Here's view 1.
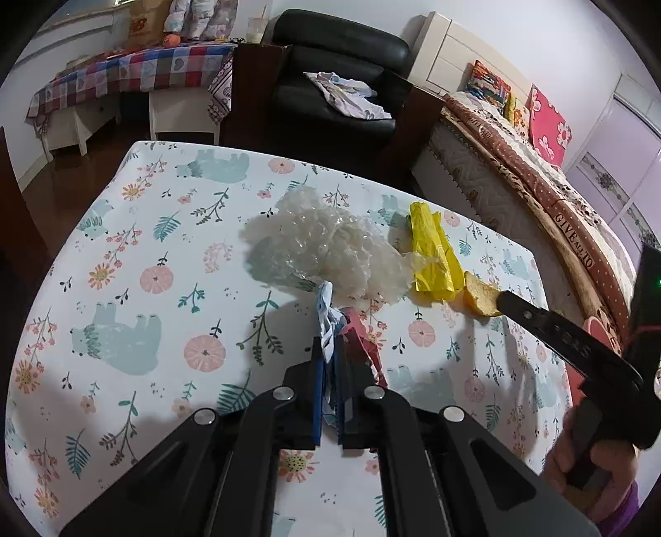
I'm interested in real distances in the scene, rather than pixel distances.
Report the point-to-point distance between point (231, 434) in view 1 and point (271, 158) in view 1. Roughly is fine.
22 centimeters
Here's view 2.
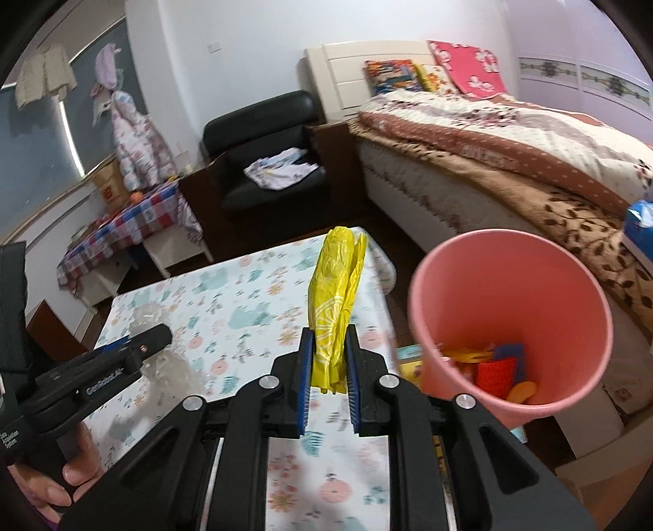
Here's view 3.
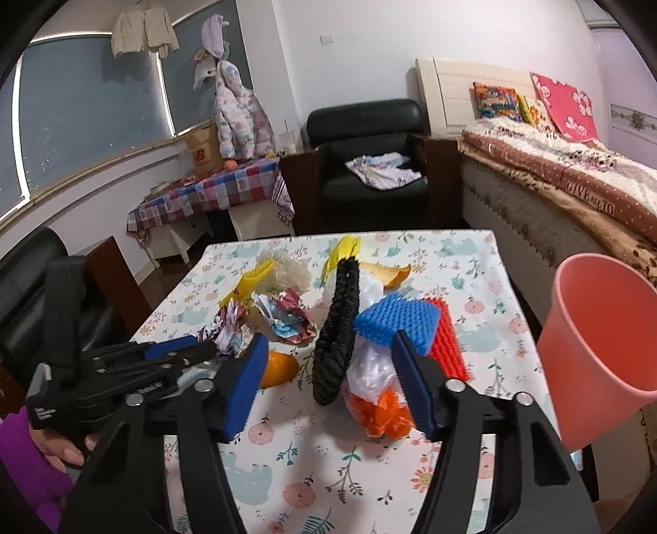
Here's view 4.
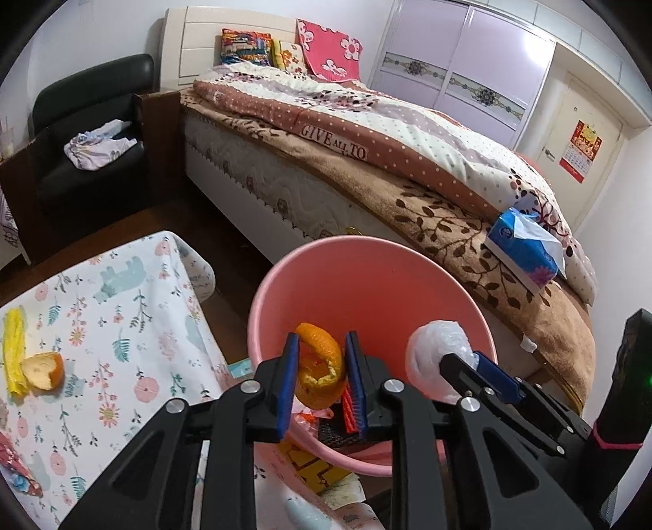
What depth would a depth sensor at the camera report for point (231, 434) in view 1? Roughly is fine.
6 centimeters
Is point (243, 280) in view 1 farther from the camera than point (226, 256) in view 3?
No
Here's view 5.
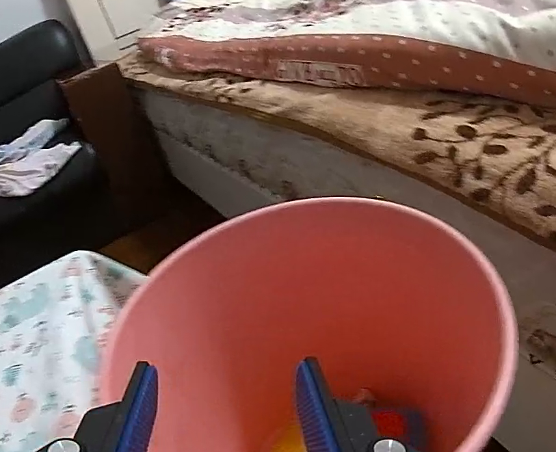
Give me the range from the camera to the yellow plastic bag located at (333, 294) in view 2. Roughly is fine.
12 centimeters
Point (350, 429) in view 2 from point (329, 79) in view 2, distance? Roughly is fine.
189 centimeters
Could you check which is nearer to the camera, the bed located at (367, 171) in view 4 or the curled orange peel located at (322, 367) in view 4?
The curled orange peel
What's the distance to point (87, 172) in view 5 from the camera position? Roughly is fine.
116 centimeters
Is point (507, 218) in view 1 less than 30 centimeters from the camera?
No
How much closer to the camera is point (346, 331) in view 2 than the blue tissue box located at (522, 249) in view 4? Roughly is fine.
19 centimeters
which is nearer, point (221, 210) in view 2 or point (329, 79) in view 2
Point (221, 210) in view 2
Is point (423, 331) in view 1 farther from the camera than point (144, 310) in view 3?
No
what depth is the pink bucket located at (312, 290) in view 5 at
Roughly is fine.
32 centimeters
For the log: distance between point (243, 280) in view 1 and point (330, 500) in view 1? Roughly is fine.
14 centimeters
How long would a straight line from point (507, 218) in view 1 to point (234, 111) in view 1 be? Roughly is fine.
111 centimeters
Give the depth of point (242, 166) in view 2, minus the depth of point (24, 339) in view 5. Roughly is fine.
114 centimeters
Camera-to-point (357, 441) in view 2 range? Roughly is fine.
16 centimeters
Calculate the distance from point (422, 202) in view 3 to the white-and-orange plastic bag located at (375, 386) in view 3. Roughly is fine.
121 centimeters
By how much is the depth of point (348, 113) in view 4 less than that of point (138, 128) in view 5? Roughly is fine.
74 centimeters
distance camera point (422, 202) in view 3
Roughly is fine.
119 centimeters
